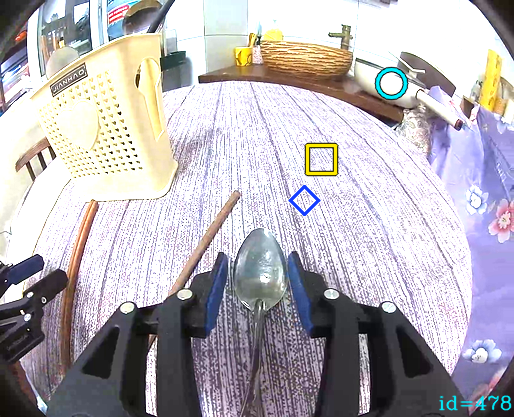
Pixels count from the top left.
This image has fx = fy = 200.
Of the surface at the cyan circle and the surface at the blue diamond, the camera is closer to the surface at the blue diamond.
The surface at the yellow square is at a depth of 22.9 cm.
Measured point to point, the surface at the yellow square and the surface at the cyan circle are 49.7 cm apart.
